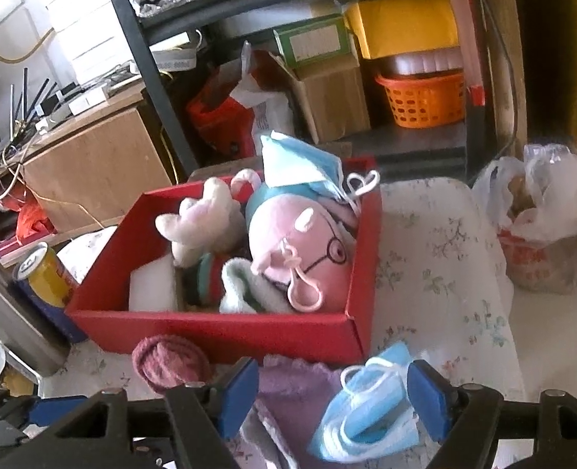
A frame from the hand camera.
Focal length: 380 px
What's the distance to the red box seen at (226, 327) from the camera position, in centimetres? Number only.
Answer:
26.2
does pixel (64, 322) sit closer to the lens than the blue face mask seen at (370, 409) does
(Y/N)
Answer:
N
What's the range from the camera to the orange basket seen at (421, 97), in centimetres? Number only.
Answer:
70.1
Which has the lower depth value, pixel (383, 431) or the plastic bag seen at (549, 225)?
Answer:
pixel (383, 431)
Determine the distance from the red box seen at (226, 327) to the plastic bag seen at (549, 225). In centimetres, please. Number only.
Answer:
39.7
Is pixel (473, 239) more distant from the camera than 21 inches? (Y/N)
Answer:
N
